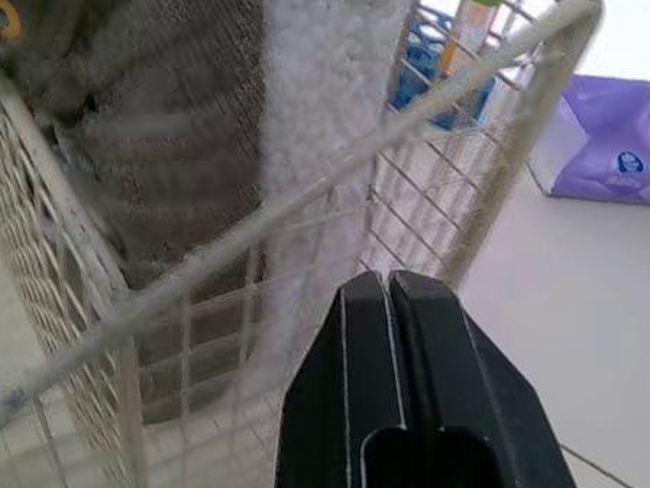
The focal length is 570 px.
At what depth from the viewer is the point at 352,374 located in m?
0.07

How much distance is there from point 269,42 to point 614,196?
17.20 inches

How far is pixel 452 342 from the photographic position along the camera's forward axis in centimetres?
7.3

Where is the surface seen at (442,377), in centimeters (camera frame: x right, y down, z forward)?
(1.4, 1.6, 6.7)

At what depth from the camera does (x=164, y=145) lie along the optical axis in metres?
0.12

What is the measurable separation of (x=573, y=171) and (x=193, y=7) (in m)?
0.40

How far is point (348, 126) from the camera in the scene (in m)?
0.12

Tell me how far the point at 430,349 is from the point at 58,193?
0.08 m

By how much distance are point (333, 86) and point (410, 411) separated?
6.6 cm

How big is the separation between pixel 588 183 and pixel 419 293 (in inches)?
16.50

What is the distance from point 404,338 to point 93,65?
0.290 feet

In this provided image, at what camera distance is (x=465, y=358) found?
0.07m

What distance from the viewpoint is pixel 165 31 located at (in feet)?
0.36

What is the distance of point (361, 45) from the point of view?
0.348ft

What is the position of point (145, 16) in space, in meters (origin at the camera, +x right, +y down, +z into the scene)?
(-0.034, -0.043, 0.109)

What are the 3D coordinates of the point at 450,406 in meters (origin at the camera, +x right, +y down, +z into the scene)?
(0.014, 0.019, 0.064)

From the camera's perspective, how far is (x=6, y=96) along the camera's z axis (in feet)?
0.44

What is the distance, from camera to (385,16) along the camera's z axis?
0.10 metres
